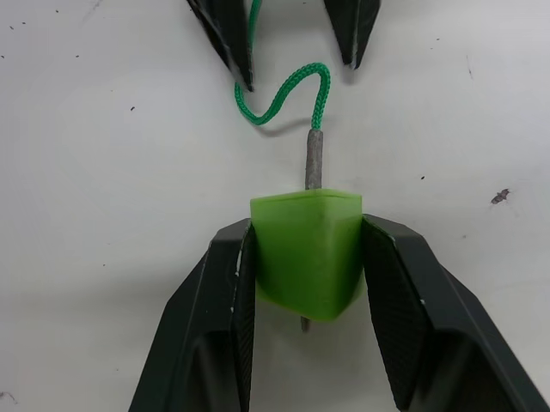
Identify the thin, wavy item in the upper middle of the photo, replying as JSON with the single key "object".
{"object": "green cord"}

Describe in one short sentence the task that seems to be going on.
A green block is being threaded onto a cord with a stiff grey tip.

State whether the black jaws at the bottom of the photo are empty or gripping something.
gripping something

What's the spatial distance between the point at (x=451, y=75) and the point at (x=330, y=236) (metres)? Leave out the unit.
0.076

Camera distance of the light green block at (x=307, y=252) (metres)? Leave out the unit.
0.082

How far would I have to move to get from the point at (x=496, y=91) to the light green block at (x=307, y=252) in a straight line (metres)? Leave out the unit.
0.088

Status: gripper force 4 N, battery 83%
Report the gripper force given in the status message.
4 N

